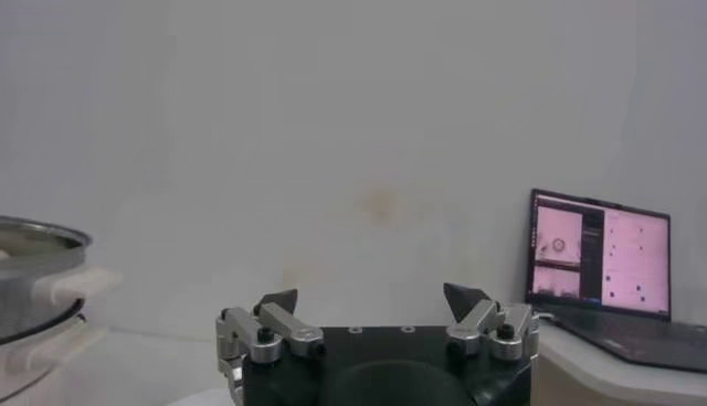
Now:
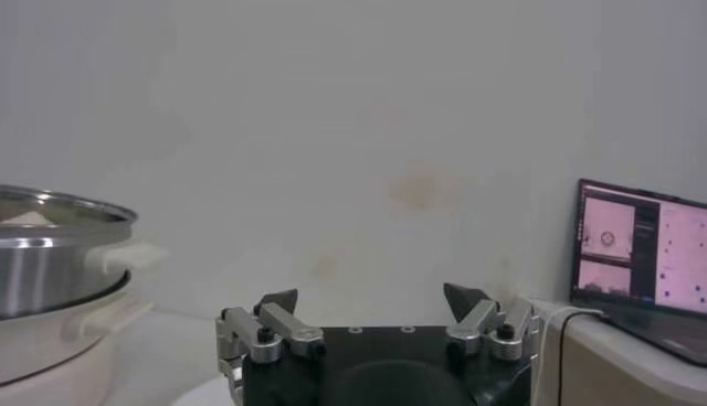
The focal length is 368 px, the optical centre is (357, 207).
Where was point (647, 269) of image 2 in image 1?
[594, 272]
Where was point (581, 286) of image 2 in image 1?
[535, 290]
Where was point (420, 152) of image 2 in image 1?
[381, 166]
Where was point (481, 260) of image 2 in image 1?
[442, 269]
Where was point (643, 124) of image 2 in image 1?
[588, 136]
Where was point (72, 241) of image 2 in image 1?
[18, 273]
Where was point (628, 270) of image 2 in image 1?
[577, 274]
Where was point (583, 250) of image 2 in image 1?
[537, 257]
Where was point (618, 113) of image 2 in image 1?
[565, 126]
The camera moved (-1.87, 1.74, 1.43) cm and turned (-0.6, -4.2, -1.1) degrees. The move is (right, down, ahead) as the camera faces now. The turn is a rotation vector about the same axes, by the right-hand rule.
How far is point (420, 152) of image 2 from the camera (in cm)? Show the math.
Same point in image 1: (381, 166)
Lens distortion: small
With the camera's turn undone = (381, 166) rotated by (0.6, 4.2, 1.1) degrees = (409, 162)
Shift in x = 409 − 420 = -11 px
Pixels from centre = 409 − 357 = 52 px
Depth = (focal length × move right − pixels from centre × move ahead) ÷ shift = (368 × (-1.87) − 52 × 1.43) ÷ (-11) = (-688.16 − 74.36) ÷ (-11) = -762.52 ÷ (-11) = 69.3 cm
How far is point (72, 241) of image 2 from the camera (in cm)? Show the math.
Same point in image 1: (18, 273)
Lens distortion: small
With the camera's turn undone = (18, 273) rotated by (0.6, 4.2, 1.1) degrees = (64, 259)
Shift in y = 259 − 241 = 18 px
Pixels from centre = 259 − 207 = 52 px
Depth = (focal length × move down − pixels from centre × move ahead) ÷ shift = (368 × 1.74 − 52 × 1.43) ÷ 18 = (640.32 − 74.36) ÷ 18 = 565.96 ÷ 18 = 31.4 cm
